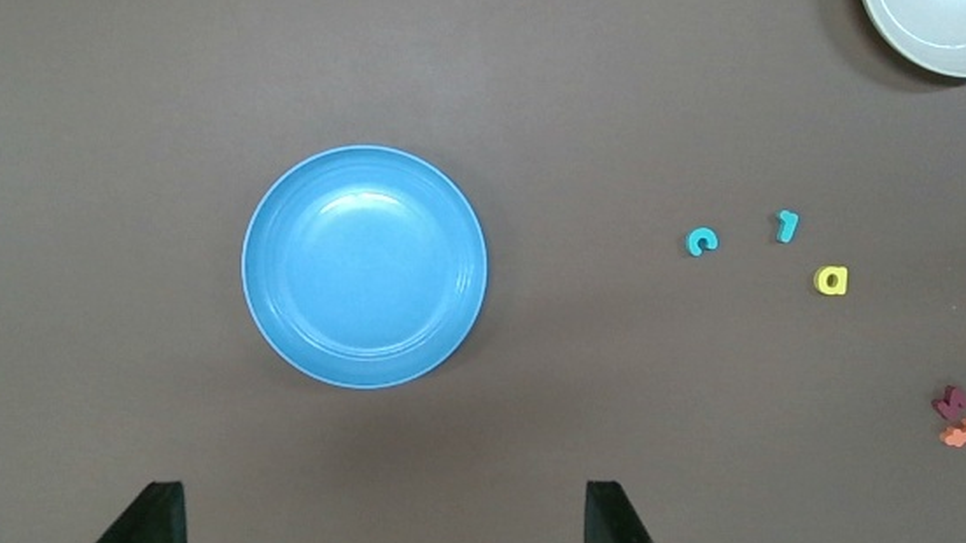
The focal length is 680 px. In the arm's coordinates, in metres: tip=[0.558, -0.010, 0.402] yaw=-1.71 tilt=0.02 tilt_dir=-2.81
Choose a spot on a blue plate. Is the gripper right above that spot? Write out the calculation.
Blue plate: at (364, 253)
Where the gripper would land: (414, 262)
Gap right in the image ≈ -0.042 m
Gap up in the image ≈ 0.008 m
Image right, in the arm's axes = (cos(yaw), sin(yaw)) = (cos(-1.71), sin(-1.71)) = (-0.139, -0.990)
Image up, in the arm's axes = (-sin(yaw), cos(yaw)) = (0.990, -0.139)
Move = gap right × image right + gap up × image up = -0.042 × (-0.139, -0.990) + 0.008 × (0.990, -0.139) = (0.014, 0.040) m
New position = tip + move = (0.558, -0.010) + (0.014, 0.040) = (0.572, 0.030) m
Distance to move = √(0.014² + 0.040²) = 0.042 m
Lined up (within 0.02 m)? 0.042 ≥ 0.02, so no
